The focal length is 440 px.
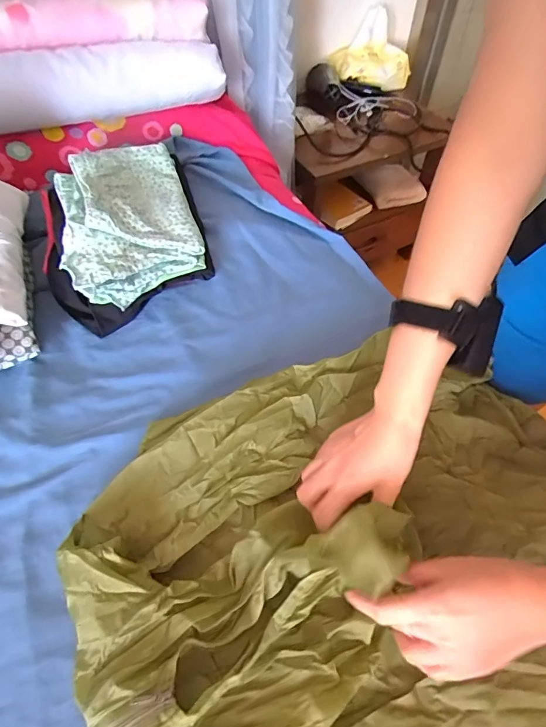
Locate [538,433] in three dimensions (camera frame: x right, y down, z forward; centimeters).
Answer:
(30.7, 8.1, 50.5)

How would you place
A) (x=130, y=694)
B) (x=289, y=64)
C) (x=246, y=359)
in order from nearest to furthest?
(x=130, y=694) < (x=246, y=359) < (x=289, y=64)

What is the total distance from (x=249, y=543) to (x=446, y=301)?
27.2cm

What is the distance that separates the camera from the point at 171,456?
1.466 feet

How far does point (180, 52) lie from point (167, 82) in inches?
2.84

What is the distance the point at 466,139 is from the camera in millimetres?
283

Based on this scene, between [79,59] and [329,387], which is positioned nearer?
[329,387]

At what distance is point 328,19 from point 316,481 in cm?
150.5

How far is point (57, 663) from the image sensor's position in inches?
14.71

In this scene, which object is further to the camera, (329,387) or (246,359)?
(246,359)

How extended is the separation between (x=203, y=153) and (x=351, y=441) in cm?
66.4

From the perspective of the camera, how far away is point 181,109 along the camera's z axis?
0.800 metres

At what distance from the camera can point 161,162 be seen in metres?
0.722

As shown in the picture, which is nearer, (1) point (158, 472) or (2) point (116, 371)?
(1) point (158, 472)

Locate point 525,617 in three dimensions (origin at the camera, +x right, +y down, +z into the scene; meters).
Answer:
(0.171, 0.172, 0.296)

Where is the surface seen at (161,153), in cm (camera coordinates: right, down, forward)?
(-18.3, -34.6, 71.9)

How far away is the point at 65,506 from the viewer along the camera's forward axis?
0.460 meters

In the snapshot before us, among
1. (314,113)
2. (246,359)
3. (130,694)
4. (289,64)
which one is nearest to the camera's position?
(130,694)

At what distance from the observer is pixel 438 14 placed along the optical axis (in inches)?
61.03

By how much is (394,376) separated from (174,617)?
0.274m

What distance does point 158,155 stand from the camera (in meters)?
0.716

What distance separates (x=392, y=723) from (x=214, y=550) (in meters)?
0.199

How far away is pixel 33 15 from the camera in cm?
67.4
